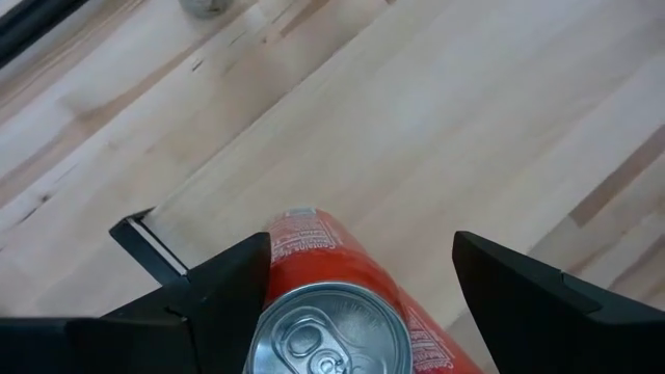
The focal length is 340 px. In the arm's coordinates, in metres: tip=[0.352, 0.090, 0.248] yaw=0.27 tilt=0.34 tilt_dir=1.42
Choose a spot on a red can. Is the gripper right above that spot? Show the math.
Red can: pixel (319, 255)
Going straight down, the gripper lands at: (325, 213)
Error right in the picture: about -0.014 m
Error up in the picture: about -0.005 m
Picture right, in the arm's axes = (cos(yaw), sin(yaw)) = (cos(0.27), sin(0.27)) = (0.964, 0.267)
Picture up, in the arm's axes = (-sin(yaw), cos(yaw)) = (-0.267, 0.964)
Move = error right * picture right + error up * picture up = -0.014 * (0.964, 0.267) + (-0.005) * (-0.267, 0.964) = (-0.012, -0.009) m
Goal = tip + move = (0.352, 0.090) + (-0.012, -0.009) = (0.340, 0.081) m
Distance to move = sqrt((-0.012)^2 + (-0.009)^2) = 0.015 m
Lined up (within 0.02 m)? 0.015 < 0.02, so yes
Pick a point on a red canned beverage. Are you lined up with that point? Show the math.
Red canned beverage: pixel (345, 325)
Going straight down, the gripper lands at: (325, 213)
Error right in the picture: about -0.008 m (as if seen from straight overhead; perspective puts the point's pixel right of the landing spot)
Error up in the picture: about -0.022 m
Picture right, in the arm's axes = (cos(yaw), sin(yaw)) = (cos(0.27), sin(0.27)) = (0.964, 0.267)
Picture up, in the arm's axes = (-sin(yaw), cos(yaw)) = (-0.267, 0.964)
Move = error right * picture right + error up * picture up = -0.008 * (0.964, 0.267) + (-0.022) * (-0.267, 0.964) = (-0.002, -0.023) m
Goal = tip + move = (0.352, 0.090) + (-0.002, -0.023) = (0.350, 0.067) m
Distance to move = sqrt((-0.002)^2 + (-0.023)^2) = 0.023 m
Lined up (within 0.02 m)? 0.023 >= 0.02, so no
